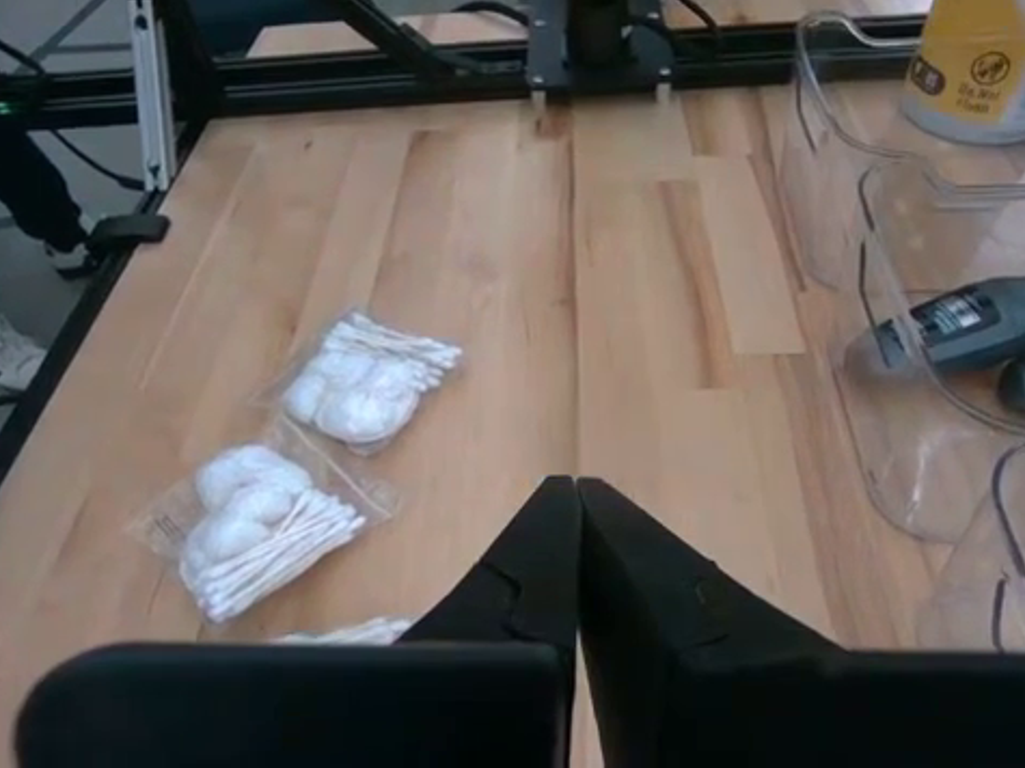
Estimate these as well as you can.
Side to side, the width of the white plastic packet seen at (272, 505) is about 9 cm.
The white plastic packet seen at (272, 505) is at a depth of 35 cm.
